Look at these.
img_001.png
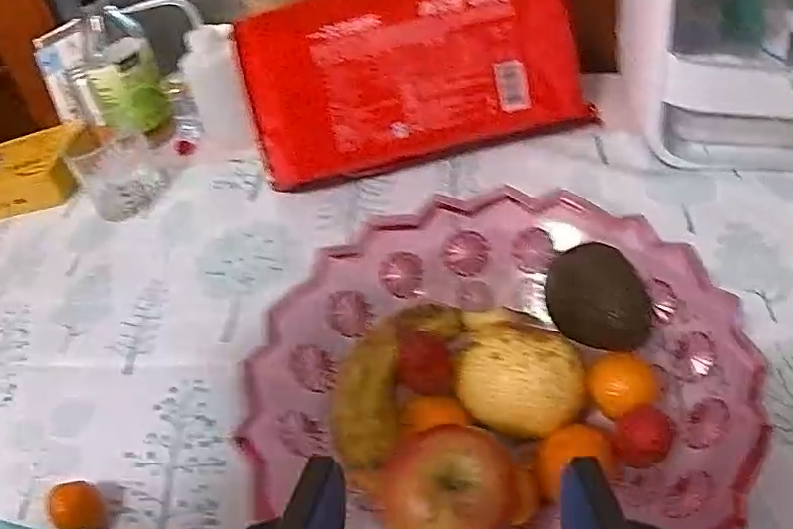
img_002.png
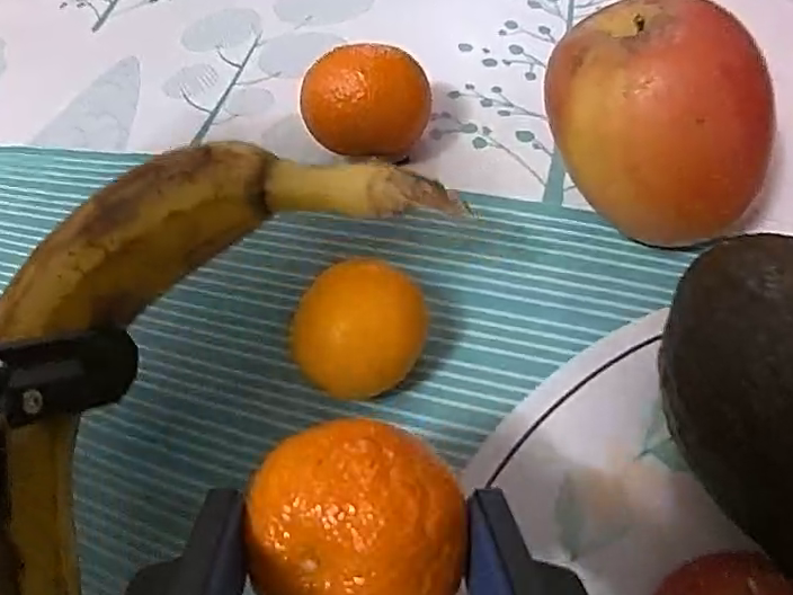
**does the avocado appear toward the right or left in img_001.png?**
Right.

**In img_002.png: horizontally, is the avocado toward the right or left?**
Right.

